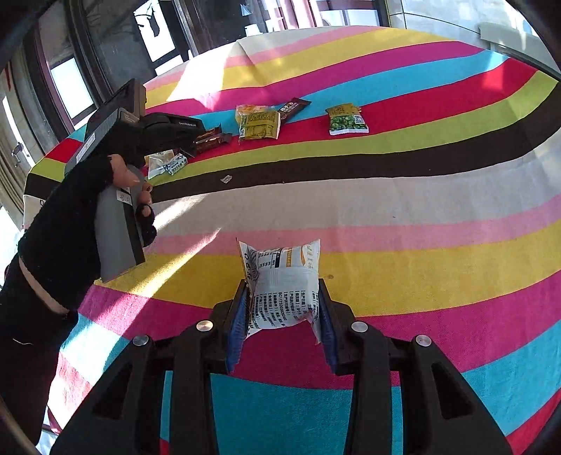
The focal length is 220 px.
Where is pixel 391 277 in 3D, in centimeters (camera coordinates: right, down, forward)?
(6.9, 2.8, 12.2)

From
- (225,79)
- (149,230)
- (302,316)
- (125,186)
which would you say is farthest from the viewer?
(225,79)

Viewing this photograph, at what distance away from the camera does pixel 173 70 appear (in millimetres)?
308

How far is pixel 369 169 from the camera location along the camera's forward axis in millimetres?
195

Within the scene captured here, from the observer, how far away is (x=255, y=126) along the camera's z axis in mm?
280

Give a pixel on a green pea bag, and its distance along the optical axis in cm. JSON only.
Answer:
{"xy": [347, 121], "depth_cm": 23.8}

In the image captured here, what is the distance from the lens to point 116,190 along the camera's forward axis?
12.6cm

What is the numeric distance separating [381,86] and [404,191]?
8.13 inches

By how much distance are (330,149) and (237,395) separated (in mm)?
247

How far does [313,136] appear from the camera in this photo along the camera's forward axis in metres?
0.26

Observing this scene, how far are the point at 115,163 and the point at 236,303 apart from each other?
13.6 centimetres

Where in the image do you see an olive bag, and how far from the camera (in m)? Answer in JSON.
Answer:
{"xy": [259, 124], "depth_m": 0.278}

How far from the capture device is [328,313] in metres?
0.09

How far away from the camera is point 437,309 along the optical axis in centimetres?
9.9

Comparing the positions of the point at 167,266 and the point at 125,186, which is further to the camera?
the point at 167,266

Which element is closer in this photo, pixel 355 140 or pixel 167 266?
pixel 167 266

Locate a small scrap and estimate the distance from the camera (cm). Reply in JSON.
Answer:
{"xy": [226, 179], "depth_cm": 23.8}

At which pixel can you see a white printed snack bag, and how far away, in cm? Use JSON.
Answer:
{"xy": [284, 280], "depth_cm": 9.8}

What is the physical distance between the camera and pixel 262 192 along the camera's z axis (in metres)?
0.21

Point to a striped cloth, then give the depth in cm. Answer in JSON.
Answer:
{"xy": [421, 210], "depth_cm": 14.8}

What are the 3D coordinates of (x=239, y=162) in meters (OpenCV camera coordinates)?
(-0.053, -0.089, 0.260)

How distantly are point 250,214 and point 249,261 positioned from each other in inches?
3.03
